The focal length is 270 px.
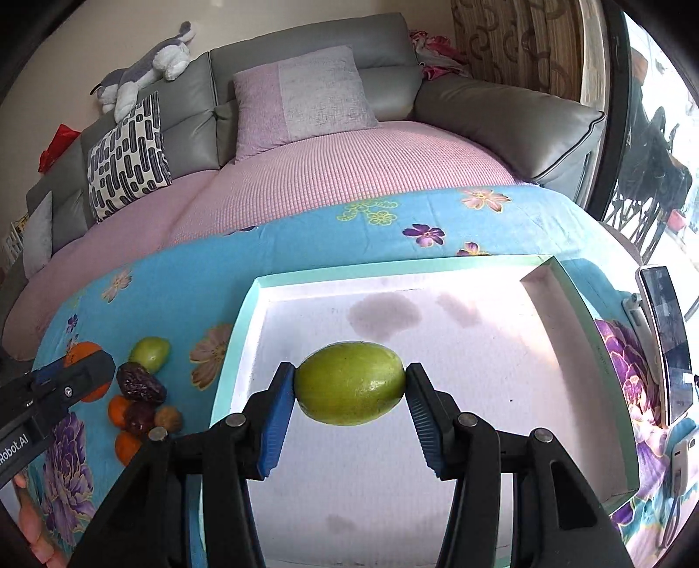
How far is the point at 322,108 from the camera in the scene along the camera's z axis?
0.572 metres

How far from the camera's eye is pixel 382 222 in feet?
1.041

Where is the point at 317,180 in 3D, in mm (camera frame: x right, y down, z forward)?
(-52, -206, 426)

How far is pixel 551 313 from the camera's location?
195 mm

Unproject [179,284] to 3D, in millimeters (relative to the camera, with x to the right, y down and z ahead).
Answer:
(-223, -22, 303)

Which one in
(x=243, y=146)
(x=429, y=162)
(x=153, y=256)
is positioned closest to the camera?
(x=153, y=256)

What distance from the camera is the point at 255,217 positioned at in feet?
1.304

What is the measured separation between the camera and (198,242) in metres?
0.360

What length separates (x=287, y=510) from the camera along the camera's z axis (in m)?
0.132

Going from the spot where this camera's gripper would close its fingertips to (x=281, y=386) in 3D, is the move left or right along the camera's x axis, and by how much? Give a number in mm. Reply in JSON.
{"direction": "left", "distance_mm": 27}

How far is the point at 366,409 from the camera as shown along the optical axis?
104 mm

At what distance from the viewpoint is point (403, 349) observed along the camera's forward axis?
20.1 centimetres

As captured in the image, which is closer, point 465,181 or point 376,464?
point 376,464

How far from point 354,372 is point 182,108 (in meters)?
1.134

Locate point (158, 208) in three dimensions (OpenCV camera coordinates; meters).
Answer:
(-0.512, -0.249, 0.559)

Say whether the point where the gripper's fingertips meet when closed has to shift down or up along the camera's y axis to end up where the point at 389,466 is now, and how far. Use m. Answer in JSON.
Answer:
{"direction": "down", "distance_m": 0.069}

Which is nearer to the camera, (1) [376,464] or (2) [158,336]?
(1) [376,464]

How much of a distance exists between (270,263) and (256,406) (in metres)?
0.233

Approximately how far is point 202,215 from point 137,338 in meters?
0.282

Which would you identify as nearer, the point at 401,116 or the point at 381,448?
the point at 381,448

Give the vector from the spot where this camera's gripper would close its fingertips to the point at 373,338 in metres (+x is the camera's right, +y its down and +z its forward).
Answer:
(0.019, -0.006, 0.082)

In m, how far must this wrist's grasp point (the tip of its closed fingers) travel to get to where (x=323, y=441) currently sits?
0.070

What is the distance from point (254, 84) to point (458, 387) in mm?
884

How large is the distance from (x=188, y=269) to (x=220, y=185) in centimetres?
30.4

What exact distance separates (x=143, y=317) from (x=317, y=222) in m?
0.268

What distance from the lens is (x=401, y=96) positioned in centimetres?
70.1

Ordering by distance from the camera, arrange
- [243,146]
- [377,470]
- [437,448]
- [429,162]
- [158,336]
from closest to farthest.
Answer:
[437,448] < [377,470] < [158,336] < [429,162] < [243,146]
